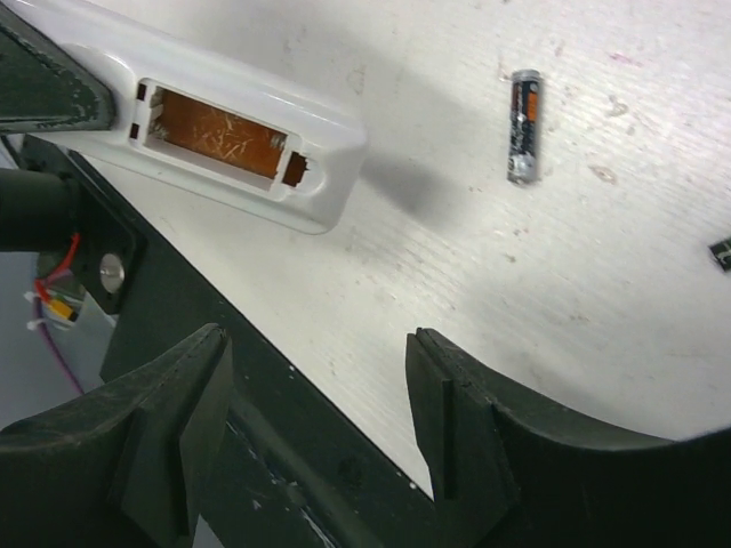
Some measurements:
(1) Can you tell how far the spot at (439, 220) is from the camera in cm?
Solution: Roughly 22.4 centimetres.
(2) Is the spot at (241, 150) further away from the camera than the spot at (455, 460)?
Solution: Yes.
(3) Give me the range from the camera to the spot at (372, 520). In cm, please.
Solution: Roughly 24.8 centimetres.
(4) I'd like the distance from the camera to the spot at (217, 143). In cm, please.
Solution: Roughly 17.0 centimetres.
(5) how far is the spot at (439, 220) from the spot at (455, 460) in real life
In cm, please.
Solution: Roughly 14.0 centimetres.
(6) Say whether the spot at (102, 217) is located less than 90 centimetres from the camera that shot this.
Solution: Yes.
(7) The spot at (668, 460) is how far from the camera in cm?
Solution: Roughly 4.5 centimetres.
